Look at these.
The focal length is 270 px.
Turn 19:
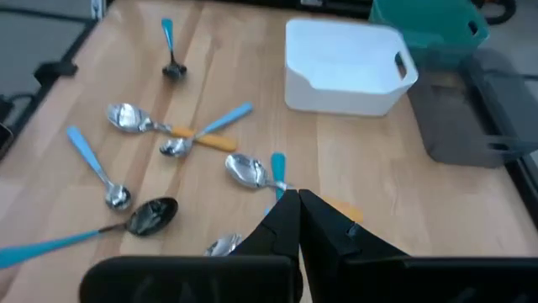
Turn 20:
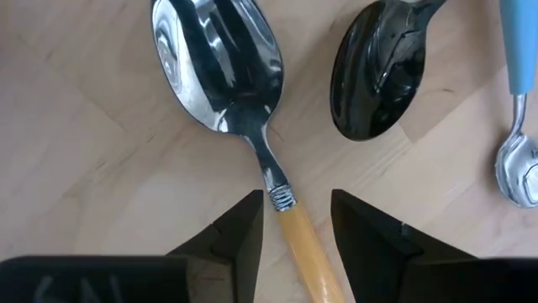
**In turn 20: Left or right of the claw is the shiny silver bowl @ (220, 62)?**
Left.

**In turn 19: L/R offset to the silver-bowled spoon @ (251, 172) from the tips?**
1.4 inches to the left.

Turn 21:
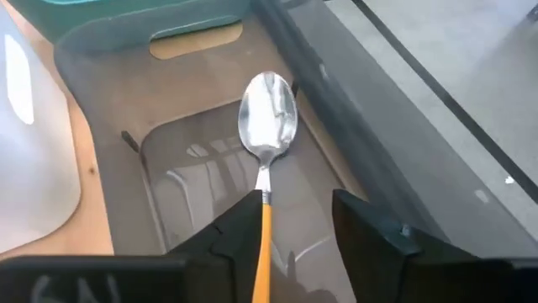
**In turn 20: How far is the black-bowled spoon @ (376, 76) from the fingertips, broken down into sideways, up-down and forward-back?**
1.0 inches to the right / 1.9 inches up / 0.1 inches forward.

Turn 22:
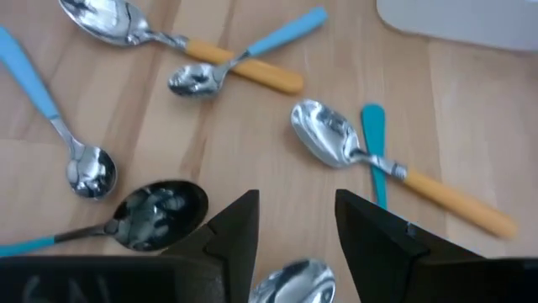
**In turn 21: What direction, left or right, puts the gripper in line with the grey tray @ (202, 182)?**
Left.

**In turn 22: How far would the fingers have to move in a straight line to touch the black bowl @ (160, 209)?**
Roughly 3.6 inches.

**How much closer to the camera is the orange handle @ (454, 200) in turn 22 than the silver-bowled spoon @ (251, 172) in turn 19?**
6.1 inches.

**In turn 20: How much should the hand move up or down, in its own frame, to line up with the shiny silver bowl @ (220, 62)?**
2.0 inches up.

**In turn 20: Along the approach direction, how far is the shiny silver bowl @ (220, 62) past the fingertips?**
Roughly 0.3 inches.

